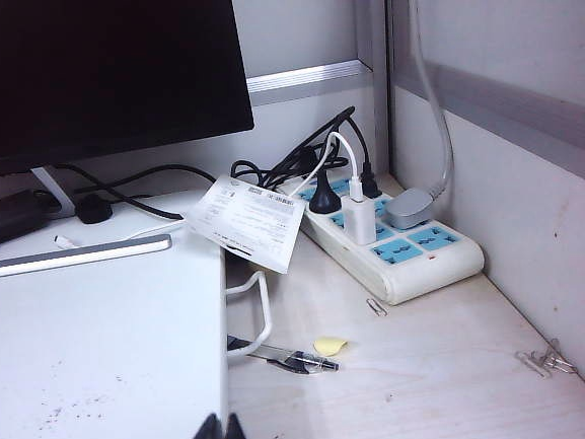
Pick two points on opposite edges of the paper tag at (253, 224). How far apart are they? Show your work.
Real span ~ 10.3 cm
Edges: (194, 206), (295, 237)
Apparent span = sqrt((295 - 194)**2 + (237 - 206)**2) = 106 px
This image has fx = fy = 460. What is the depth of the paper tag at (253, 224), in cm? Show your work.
Distance from the camera = focal length * real span / apparent span = 460 * 10.3 / 106 = 44.7 cm
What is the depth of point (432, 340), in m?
0.361
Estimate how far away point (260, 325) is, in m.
0.406
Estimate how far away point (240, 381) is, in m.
0.349
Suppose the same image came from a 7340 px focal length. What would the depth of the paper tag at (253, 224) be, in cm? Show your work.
Distance from the camera = focal length * real span / apparent span = 7340 * 10.3 / 106 = 713.2 cm
